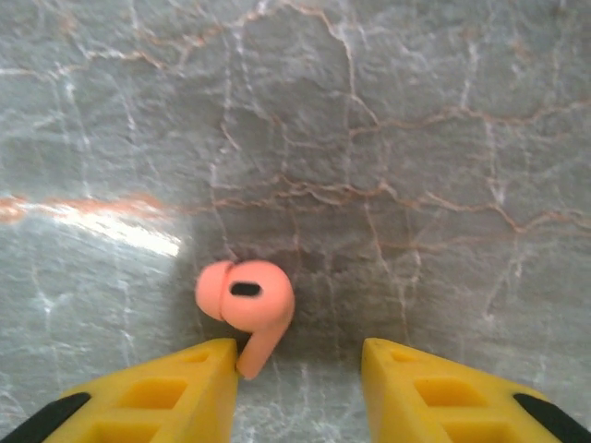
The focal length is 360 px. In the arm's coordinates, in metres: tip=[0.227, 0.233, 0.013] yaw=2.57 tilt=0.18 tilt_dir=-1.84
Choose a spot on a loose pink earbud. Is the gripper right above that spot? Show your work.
Loose pink earbud: pixel (248, 300)
Where the gripper would land: (300, 354)
Gap right in the image ≈ -0.011 m
Gap up in the image ≈ 0.021 m
Image right, in the arm's axes = (cos(yaw), sin(yaw)) = (cos(2.57), sin(2.57)) = (-0.841, 0.541)
Image up, in the arm's axes = (-sin(yaw), cos(yaw)) = (-0.541, -0.841)
Move = gap right * image right + gap up * image up = -0.011 * (-0.841, 0.541) + 0.021 * (-0.541, -0.841) = (-0.002, -0.024) m
Target = tip + move = (0.227, 0.233) + (-0.002, -0.024) = (0.225, 0.209) m
Distance to move = sqrt((-0.002)^2 + (-0.024)^2) = 0.024 m
Lined up (within 0.02 m)? 0.024 >= 0.02, so no
